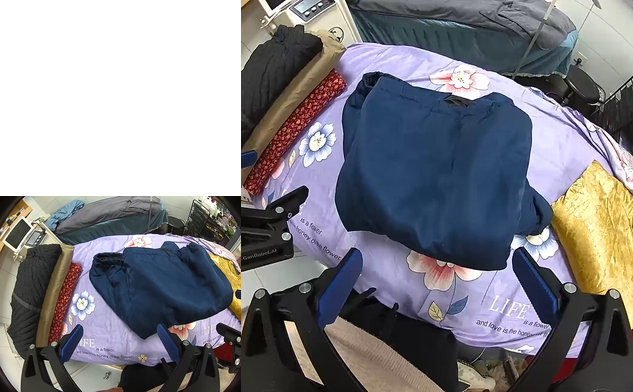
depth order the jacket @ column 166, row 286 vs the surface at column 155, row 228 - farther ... The surface at column 155, row 228.
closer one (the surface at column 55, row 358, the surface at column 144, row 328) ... The surface at column 55, row 358.
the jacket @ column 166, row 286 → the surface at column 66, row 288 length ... 40.4cm.
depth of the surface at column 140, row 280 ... 19.0cm.
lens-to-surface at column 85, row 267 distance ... 41.9cm.
